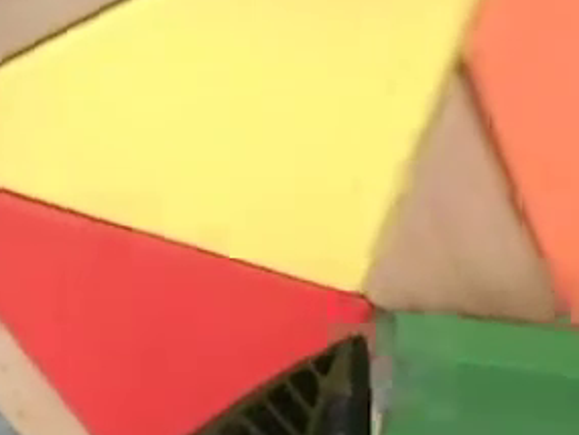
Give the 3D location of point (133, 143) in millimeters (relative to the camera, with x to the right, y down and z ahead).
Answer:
(-23, -11, 142)

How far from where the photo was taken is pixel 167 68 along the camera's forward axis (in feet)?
0.450

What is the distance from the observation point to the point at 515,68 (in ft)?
0.432

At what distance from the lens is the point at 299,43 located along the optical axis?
134mm

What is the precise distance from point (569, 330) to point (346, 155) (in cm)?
4.6

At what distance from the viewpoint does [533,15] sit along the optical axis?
0.421 ft

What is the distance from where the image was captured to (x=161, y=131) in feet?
0.463

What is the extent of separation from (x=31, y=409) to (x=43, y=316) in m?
0.017

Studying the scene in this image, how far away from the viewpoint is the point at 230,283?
0.486 ft

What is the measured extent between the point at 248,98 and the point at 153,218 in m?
0.025

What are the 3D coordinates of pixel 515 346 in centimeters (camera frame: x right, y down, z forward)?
(3.5, 2.0, 13.9)

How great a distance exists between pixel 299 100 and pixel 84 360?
56 mm

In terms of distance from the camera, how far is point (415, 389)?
14.1 cm

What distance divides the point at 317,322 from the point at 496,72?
4.9 centimetres

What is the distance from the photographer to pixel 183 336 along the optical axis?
5.99 inches

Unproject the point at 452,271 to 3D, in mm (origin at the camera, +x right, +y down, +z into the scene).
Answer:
(26, 9, 145)

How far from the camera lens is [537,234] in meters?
0.141
